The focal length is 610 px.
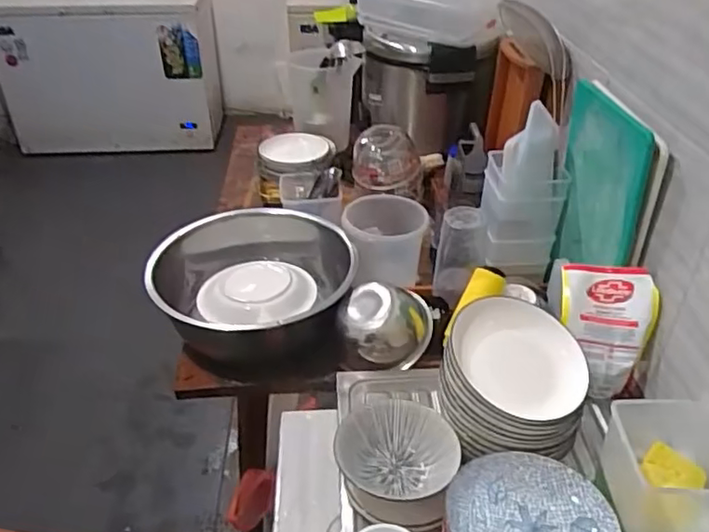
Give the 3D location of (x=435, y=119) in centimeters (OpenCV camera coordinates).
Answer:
(21.2, -38.2, 159.6)

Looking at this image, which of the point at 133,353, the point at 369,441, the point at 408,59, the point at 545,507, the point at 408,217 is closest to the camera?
the point at 545,507

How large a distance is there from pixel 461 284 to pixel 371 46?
0.728m

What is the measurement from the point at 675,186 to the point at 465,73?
73.0cm

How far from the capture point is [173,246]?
113.6cm

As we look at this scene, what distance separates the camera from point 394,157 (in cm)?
143.3

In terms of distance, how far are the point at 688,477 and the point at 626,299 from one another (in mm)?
274

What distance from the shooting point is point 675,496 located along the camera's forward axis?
68.9 centimetres

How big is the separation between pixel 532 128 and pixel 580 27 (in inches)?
10.35

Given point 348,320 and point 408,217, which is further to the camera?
point 408,217

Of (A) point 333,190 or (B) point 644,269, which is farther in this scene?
(A) point 333,190

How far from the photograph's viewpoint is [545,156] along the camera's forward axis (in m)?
1.111

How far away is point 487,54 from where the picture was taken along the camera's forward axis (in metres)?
1.428

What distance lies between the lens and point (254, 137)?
1812 mm

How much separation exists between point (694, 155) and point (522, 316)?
12.61 inches

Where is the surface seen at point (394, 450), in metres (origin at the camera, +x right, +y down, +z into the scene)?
(0.058, 0.262, 0.870)

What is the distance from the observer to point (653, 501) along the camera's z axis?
69.7 centimetres

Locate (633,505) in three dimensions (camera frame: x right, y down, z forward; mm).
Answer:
(327, 281, 718)

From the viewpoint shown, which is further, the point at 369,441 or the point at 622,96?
the point at 622,96

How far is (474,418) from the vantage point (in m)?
0.827

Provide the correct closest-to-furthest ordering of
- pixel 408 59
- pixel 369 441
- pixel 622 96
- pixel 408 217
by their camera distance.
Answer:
pixel 369 441 < pixel 622 96 < pixel 408 217 < pixel 408 59

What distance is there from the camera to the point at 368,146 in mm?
1435

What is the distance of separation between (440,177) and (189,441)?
1.072 m
